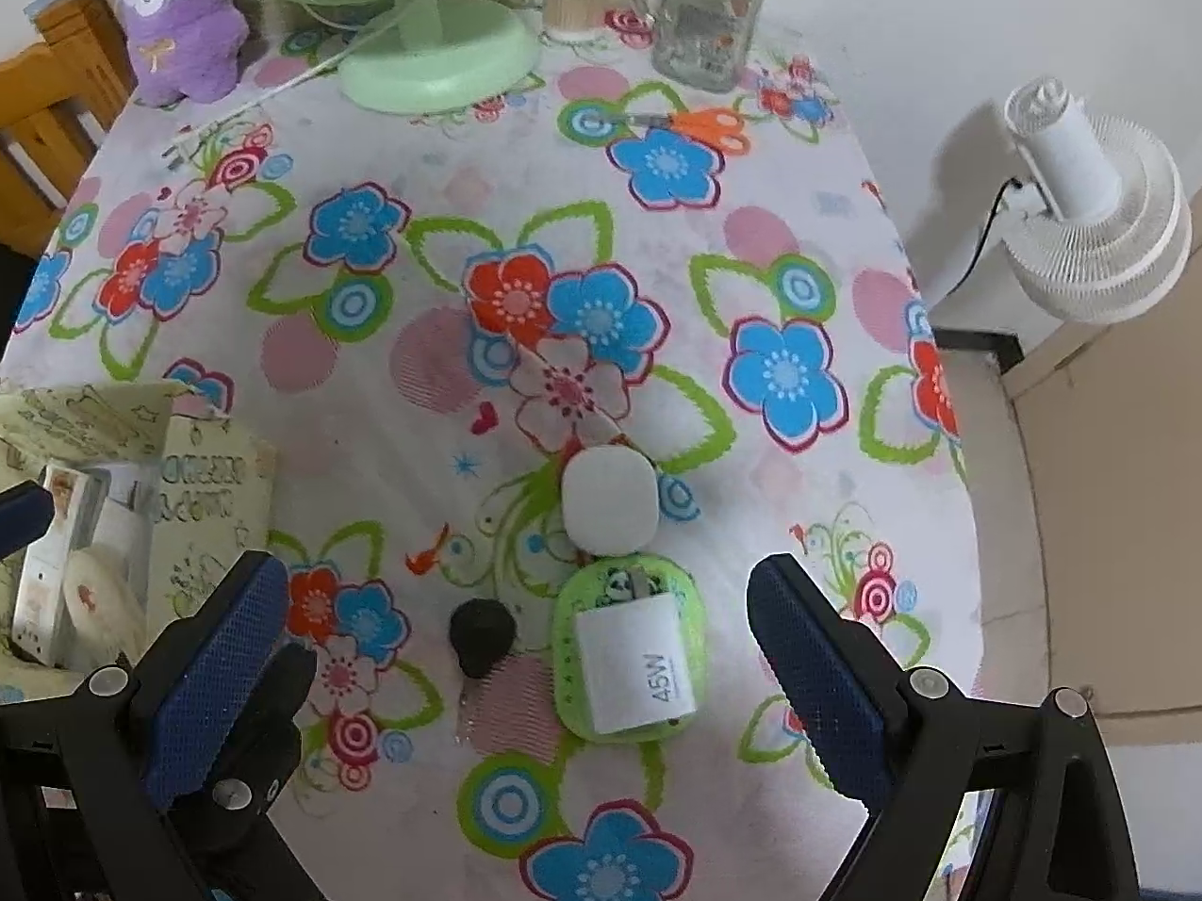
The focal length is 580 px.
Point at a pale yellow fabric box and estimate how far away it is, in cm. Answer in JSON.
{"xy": [211, 507], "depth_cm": 22.7}
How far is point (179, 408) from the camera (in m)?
0.216
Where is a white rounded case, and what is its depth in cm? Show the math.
Location: (609, 502)
Edges: (607, 444), (612, 556)
Size in the image = sqrt((612 - 607)^2 + (556 - 444)^2) = 112 px
Actual size: about 5.5 cm
Depth = focal length * actual size / size in the image = 580 * 5.5 / 112 = 28.5 cm
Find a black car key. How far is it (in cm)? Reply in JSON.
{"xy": [482, 639], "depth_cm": 26.2}
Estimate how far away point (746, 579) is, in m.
0.270
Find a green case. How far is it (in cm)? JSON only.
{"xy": [568, 678], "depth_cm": 25.1}
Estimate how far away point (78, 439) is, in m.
0.253
